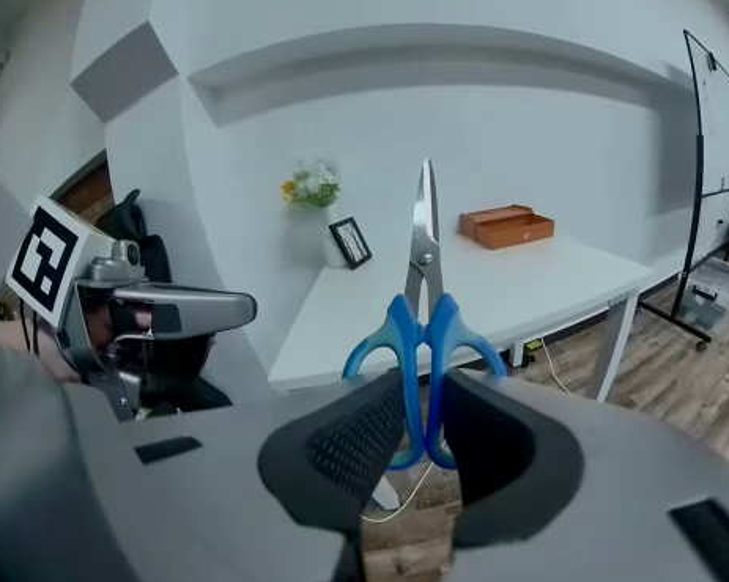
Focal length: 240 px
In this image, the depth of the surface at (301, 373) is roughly 41.0 cm.
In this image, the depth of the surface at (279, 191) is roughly 93.0 cm.
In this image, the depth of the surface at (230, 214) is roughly 96.6 cm.
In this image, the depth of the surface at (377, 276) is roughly 75.0 cm.
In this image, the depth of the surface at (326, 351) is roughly 45.1 cm.
